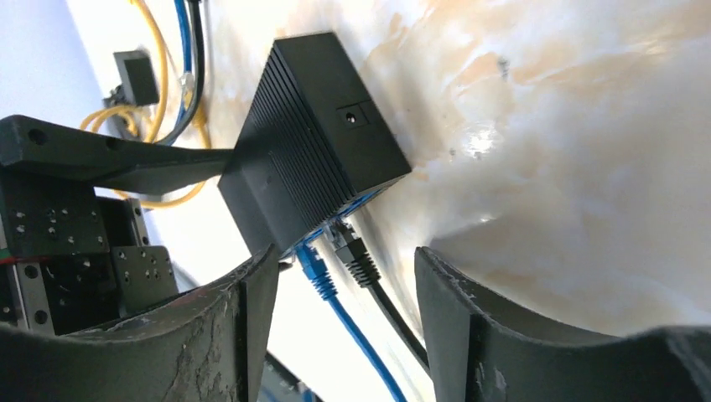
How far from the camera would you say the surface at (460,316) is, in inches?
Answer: 3.5 in
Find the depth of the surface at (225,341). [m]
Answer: 0.086 m
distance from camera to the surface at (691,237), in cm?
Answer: 8.1 cm
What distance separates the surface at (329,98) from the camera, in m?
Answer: 0.132 m
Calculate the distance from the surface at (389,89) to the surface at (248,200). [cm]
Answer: 11.3 cm
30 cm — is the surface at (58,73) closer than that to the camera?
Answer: no
